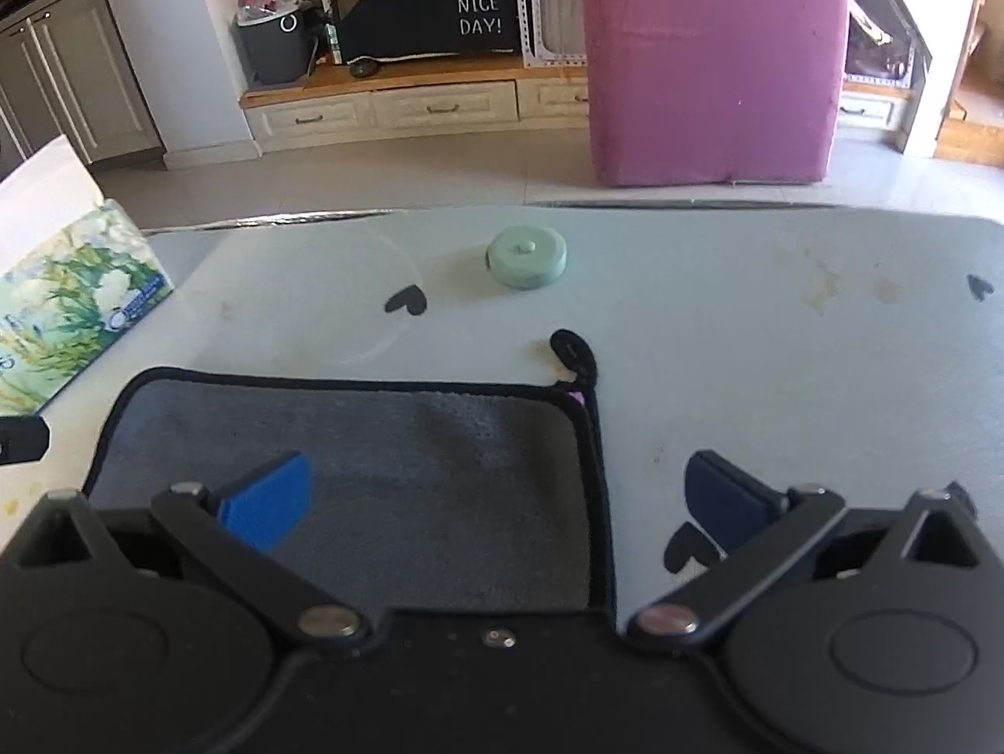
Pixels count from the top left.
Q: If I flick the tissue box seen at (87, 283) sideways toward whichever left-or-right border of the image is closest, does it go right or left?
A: left
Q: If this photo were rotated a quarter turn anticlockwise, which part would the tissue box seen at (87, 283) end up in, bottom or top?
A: bottom
